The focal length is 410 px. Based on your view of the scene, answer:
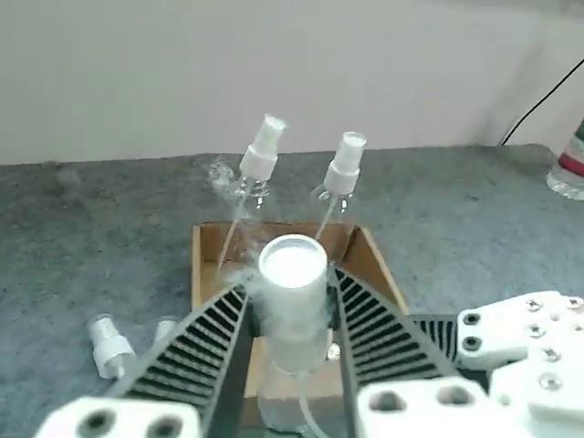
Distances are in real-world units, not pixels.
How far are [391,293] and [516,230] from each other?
0.25 meters

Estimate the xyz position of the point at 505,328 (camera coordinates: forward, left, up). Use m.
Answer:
(0.127, -0.066, -0.034)

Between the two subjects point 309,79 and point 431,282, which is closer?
point 431,282

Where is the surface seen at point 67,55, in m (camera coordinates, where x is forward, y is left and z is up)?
(0.389, 0.211, 0.154)

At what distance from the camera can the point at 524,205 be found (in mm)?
527

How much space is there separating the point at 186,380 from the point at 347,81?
0.48 m

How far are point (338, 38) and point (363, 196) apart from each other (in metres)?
0.18

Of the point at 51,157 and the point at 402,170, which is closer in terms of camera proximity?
the point at 51,157

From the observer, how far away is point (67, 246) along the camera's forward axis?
33.5 centimetres

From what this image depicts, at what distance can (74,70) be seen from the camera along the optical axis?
1.310ft

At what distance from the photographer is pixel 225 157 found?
1.593 feet

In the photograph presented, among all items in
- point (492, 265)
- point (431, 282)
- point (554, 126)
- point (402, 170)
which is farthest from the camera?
point (554, 126)

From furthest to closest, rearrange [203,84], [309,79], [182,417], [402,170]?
[402,170] > [309,79] > [203,84] > [182,417]

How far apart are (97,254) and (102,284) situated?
33mm

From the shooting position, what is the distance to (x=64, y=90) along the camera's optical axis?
1.333ft

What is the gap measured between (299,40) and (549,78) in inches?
17.00

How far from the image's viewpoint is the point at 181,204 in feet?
1.32

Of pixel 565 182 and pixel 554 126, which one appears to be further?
pixel 554 126

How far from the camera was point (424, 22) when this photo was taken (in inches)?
19.76

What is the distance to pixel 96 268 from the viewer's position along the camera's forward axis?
324mm

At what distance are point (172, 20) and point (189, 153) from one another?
148mm

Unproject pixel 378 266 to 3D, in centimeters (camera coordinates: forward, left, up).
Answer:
(33.0, -7.0, -3.9)

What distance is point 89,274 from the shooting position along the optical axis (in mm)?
319
